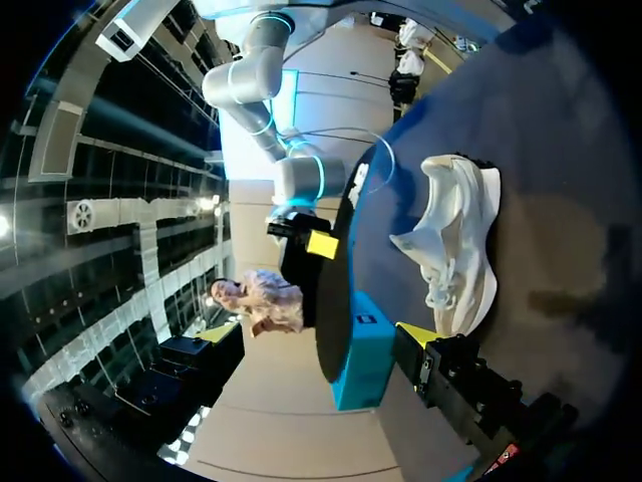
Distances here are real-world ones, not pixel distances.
The distance of the point at (165, 237) from the point at (197, 124) is about 3.07 metres.
Between the point at (164, 132) and the point at (228, 122), the distance is 3.48 metres.
Of the point at (164, 132) and the point at (375, 340), the one in front from the camera's view is the point at (375, 340).
